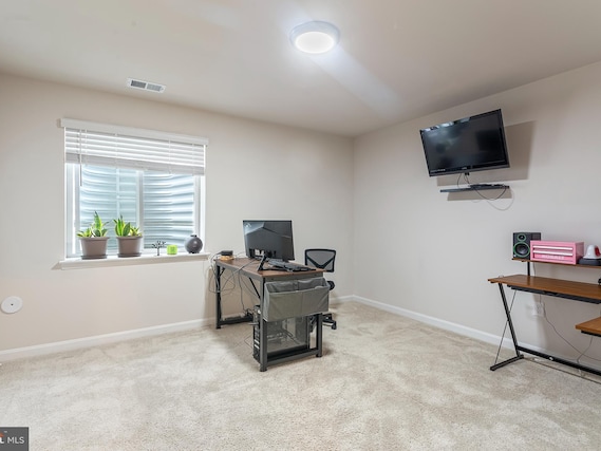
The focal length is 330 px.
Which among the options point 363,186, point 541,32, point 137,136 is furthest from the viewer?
point 363,186

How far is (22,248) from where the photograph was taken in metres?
2.90

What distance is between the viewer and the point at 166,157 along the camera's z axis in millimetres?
3604

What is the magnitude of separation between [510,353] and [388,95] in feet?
9.08

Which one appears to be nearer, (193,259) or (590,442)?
(590,442)

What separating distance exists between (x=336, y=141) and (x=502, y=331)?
316cm

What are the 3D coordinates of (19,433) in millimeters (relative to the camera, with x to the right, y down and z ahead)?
(-1637, 1212, 1886)

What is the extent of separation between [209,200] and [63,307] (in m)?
1.76

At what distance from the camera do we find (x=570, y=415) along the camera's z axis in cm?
214

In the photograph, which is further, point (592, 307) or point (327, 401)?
point (592, 307)

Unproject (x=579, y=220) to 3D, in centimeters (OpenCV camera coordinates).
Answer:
(234, -4, 282)

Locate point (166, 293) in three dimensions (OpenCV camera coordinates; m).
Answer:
(-1.47, 0.74, 3.57)

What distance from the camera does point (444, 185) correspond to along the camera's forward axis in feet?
12.7

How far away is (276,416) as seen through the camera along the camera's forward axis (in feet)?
6.82

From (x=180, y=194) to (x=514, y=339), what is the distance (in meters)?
3.66

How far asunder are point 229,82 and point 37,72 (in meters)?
1.63

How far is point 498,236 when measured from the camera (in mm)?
3378

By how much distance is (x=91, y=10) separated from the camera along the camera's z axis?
79.0 inches

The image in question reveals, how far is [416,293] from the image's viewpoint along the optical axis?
4.15 m

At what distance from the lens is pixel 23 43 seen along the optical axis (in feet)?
7.75

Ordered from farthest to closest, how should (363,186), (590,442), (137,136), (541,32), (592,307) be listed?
(363,186) → (137,136) → (592,307) → (541,32) → (590,442)

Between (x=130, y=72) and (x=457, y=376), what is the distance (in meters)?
3.72

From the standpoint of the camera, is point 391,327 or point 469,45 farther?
point 391,327
